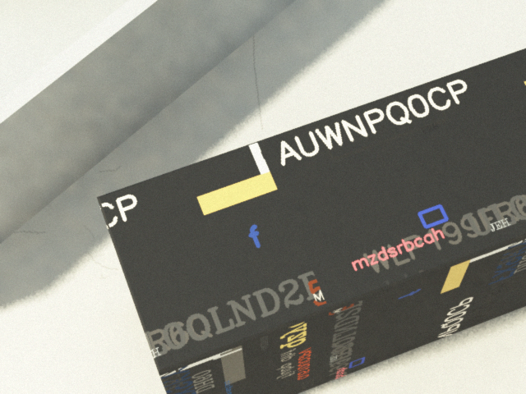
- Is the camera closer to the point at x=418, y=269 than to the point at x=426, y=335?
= yes
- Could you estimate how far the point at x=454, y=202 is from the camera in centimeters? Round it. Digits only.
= 35
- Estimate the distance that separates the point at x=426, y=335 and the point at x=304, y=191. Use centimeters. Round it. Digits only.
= 9
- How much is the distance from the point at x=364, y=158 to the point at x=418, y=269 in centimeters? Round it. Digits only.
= 4
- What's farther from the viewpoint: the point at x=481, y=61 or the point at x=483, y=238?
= point at x=481, y=61
